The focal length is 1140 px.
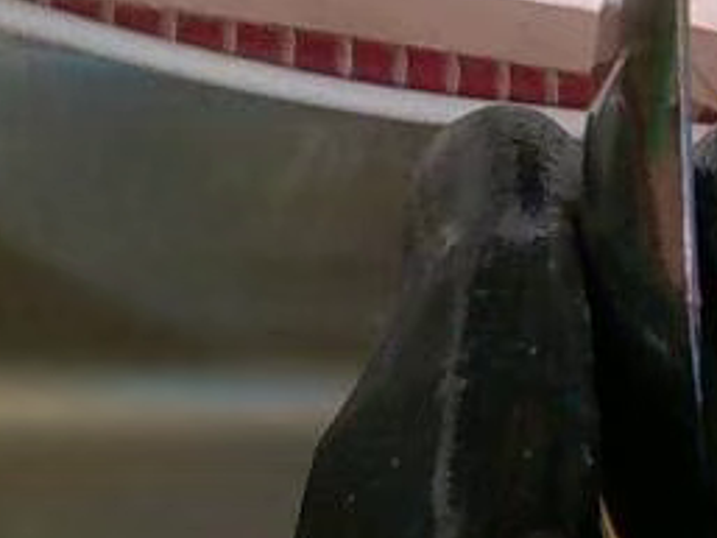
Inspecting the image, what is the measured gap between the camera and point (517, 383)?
64 mm

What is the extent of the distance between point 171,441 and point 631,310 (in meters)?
0.36

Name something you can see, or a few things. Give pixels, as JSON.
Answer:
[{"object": "thin metal utensil", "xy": [648, 143]}]

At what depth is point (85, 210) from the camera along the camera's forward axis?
14.77 inches

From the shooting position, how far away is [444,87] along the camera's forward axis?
1.237 ft

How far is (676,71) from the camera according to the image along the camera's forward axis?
7.2cm

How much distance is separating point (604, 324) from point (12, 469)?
1.152 ft

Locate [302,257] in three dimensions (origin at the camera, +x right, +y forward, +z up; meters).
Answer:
(-0.018, 0.399, 0.005)

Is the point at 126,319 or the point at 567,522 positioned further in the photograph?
the point at 126,319

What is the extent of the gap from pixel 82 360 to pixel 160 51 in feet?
0.39

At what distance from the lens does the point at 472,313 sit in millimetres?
69

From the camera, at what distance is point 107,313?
0.40m

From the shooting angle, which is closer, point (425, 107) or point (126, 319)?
point (425, 107)

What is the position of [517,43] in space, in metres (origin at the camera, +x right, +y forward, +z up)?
(0.059, 0.408, 0.084)

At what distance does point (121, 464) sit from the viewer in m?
0.41

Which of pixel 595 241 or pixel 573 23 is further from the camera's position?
pixel 573 23

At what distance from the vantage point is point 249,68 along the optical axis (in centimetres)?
35.3

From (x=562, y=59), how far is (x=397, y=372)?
35.4cm
